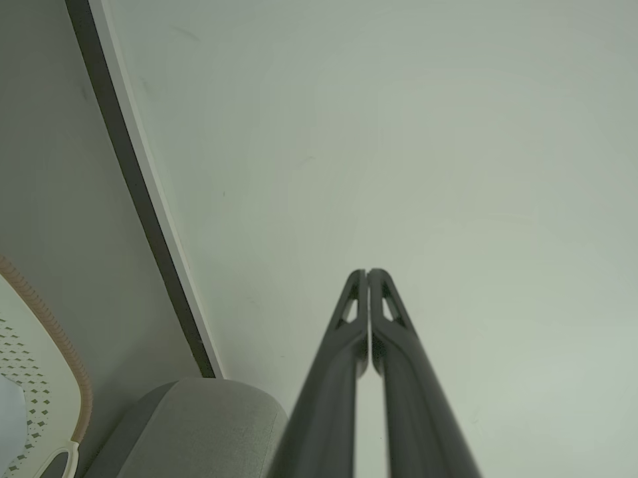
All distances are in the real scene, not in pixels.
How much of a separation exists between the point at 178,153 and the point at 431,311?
2.164 ft

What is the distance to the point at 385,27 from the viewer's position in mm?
517

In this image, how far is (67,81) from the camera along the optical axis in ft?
1.912

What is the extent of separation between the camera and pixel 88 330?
24.66 inches

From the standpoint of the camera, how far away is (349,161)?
2.065ft

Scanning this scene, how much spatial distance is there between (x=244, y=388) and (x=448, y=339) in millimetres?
513

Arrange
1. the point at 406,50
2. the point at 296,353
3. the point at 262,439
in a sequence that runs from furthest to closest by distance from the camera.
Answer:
the point at 296,353, the point at 262,439, the point at 406,50

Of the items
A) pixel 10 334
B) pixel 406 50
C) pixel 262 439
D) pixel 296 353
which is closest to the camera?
pixel 10 334

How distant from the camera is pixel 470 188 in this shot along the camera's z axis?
614 millimetres

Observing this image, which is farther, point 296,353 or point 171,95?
point 296,353

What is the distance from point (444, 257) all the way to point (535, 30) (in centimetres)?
44.0

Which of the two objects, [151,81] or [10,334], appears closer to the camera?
[10,334]

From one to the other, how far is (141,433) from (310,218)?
20.00 inches

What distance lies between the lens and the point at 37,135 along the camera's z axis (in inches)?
21.14

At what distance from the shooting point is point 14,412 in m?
0.424

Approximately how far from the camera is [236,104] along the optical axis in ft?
2.010

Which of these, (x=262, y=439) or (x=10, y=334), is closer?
(x=10, y=334)

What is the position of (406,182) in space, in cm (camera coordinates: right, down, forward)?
(17.5, -11.4, 63.0)

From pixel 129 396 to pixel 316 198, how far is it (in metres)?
0.582

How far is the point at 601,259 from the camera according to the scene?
2.072ft

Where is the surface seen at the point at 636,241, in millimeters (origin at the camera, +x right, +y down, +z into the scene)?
(680, 3, 598)

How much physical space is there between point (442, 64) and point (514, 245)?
398 millimetres

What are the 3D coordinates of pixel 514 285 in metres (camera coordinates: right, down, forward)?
(0.459, 0.107, 0.700)
